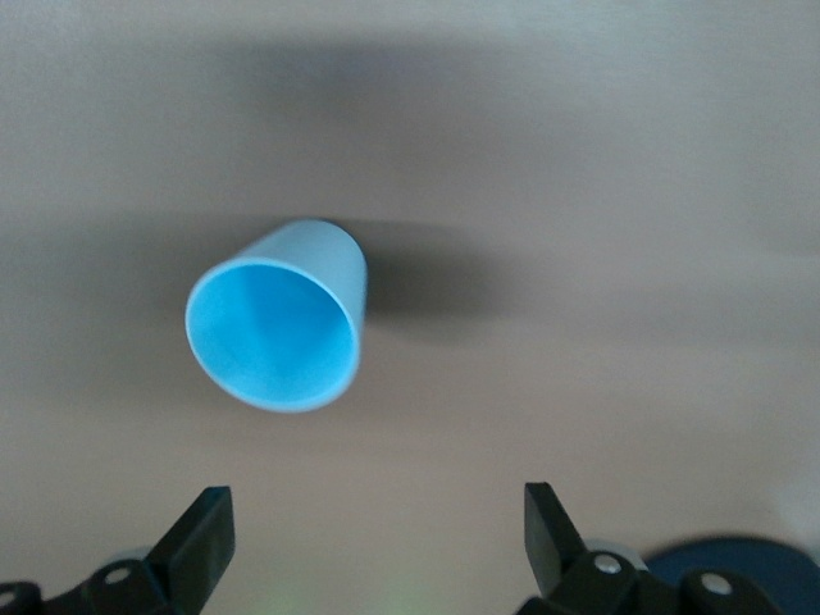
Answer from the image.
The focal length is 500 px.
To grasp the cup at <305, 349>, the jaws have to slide left.
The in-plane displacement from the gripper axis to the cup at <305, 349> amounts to 0.047 m left and 0.026 m up.
